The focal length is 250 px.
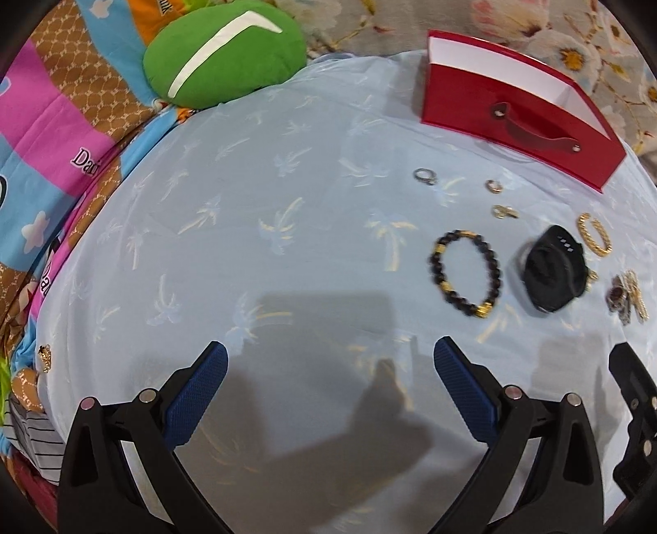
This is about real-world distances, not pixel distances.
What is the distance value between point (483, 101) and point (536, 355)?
0.917 feet

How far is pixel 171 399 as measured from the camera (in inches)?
2.50

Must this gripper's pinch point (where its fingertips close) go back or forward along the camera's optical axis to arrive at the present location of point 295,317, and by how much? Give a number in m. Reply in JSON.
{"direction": "forward", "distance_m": 0.032}

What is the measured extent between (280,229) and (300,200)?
0.113ft

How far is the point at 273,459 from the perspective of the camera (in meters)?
0.116

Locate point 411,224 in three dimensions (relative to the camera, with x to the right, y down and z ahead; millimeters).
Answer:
(66, -34, 192)

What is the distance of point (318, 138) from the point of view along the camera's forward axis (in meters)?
0.271

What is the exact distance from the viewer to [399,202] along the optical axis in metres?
0.205

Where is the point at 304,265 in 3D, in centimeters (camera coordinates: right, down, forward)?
(-1.7, -0.1, 18.1)

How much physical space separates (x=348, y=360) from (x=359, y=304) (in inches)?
1.48

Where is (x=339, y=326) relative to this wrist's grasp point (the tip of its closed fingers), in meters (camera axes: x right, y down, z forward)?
(0.007, 0.003, 0.026)

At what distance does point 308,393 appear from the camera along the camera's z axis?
0.447 feet

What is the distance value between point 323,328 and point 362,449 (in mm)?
80

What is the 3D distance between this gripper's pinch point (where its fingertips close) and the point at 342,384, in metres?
0.036

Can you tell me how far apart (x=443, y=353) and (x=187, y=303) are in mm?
179

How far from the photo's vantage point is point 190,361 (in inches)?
5.96

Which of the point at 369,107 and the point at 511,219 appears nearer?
the point at 511,219

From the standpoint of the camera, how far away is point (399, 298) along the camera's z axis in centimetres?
16.1

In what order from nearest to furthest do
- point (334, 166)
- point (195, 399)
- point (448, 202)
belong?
point (195, 399) → point (448, 202) → point (334, 166)

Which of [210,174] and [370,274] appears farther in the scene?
[210,174]

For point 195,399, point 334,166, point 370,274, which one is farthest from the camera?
point 334,166

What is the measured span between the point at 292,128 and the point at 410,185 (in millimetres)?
177

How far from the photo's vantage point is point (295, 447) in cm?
12.0

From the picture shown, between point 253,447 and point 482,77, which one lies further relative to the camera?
point 482,77

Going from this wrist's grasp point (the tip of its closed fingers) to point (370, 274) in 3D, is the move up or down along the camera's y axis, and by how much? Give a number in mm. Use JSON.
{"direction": "up", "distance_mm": 30}

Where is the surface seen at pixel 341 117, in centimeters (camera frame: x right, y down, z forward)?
(1.8, -19.8, 29.3)

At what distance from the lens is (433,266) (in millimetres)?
169
